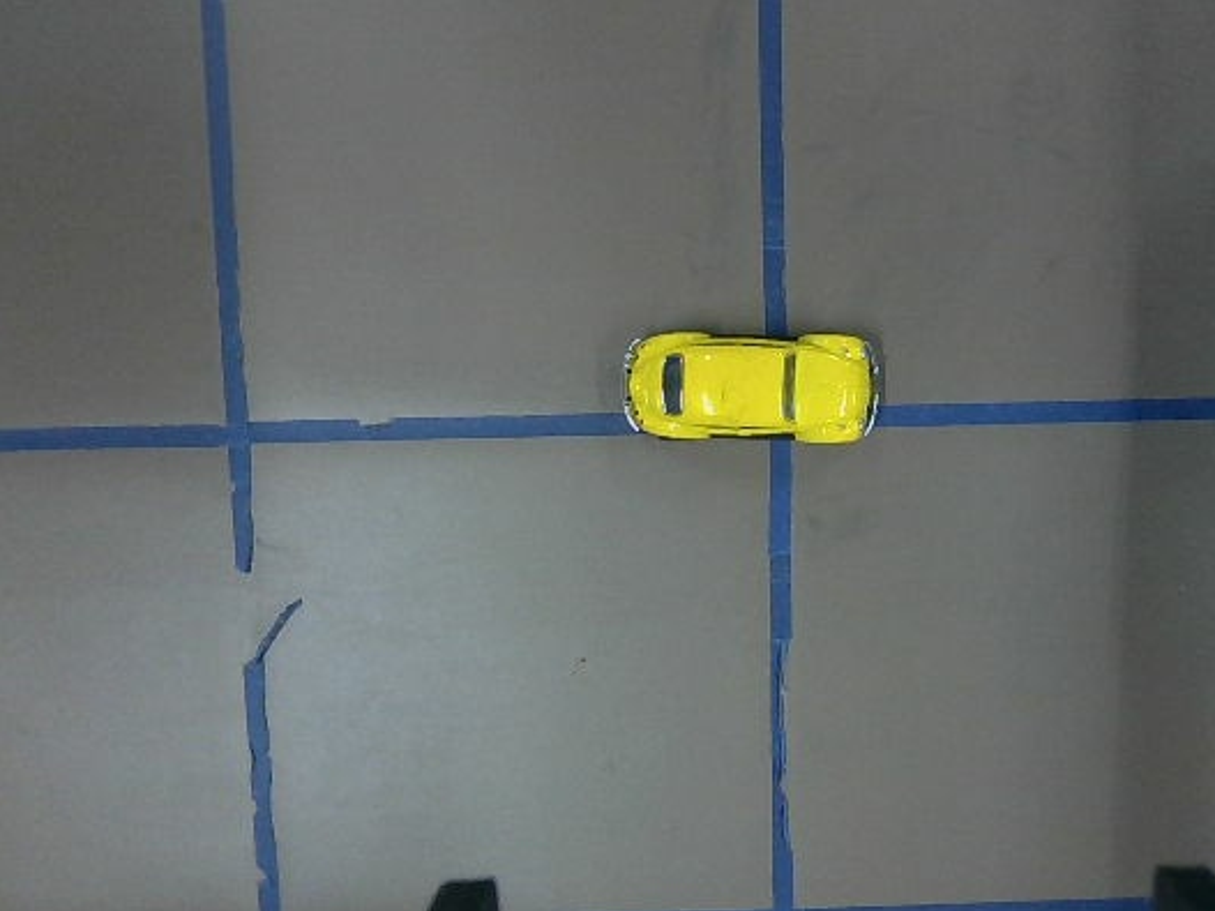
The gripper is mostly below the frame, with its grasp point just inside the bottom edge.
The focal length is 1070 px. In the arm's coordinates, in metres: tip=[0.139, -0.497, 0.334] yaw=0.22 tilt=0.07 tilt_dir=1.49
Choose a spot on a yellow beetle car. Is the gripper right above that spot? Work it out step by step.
Yellow beetle car: at (692, 384)
Spot straight below the gripper: (754, 600)
Offset right in the picture ≈ -0.025 m
Offset up in the picture ≈ 0.099 m
Picture right, in the arm's axes = (cos(yaw), sin(yaw)) = (cos(0.22), sin(0.22)) = (0.976, 0.218)
Picture up, in the arm's axes = (-sin(yaw), cos(yaw)) = (-0.218, 0.976)
Move = offset right · picture right + offset up · picture up = -0.025 · (0.976, 0.218) + 0.099 · (-0.218, 0.976) = (-0.046, 0.091) m
New position = tip + move = (0.139, -0.497) + (-0.046, 0.091) = (0.093, -0.406) m
Distance to move = √((-0.046)² + 0.091²) = 0.102 m
Lined up (within 0.02 m)? 0.102 ≥ 0.02, so no
